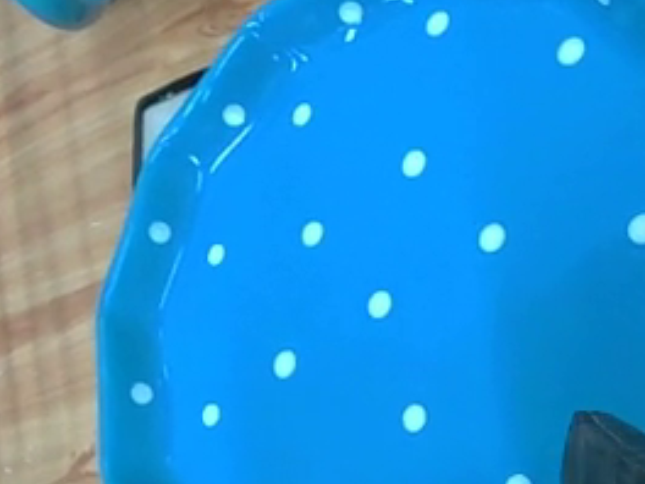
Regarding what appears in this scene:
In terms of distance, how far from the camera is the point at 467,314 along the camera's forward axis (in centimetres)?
25.3

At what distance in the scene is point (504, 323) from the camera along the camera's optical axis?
246 mm

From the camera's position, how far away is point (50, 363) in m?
0.412

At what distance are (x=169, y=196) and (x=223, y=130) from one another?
26 mm

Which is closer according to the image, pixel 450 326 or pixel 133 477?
pixel 450 326

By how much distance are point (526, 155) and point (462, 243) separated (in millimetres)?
26

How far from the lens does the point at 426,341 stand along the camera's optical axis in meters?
0.258

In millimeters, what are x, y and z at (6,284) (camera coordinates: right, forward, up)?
(-132, 433, -18)

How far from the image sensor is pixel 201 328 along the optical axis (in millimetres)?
307

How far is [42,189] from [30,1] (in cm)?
10.4

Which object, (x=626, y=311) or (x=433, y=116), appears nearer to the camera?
(x=626, y=311)

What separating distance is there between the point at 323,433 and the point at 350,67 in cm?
10.3

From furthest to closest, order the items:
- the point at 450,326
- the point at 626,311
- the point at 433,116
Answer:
the point at 433,116 > the point at 450,326 > the point at 626,311

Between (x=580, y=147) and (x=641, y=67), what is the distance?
0.022 metres

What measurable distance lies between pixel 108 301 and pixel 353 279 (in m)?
0.083

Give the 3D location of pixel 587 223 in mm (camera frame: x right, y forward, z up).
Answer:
(60, 239, 4)

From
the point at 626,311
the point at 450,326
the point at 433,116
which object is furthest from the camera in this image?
the point at 433,116

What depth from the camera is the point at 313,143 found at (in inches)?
11.83

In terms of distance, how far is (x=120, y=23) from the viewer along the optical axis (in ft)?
1.432

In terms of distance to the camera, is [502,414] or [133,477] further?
[133,477]

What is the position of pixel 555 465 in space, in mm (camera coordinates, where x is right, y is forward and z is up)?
(51, 228, -49)

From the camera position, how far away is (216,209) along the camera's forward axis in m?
0.317

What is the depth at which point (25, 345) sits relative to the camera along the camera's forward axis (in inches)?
16.57
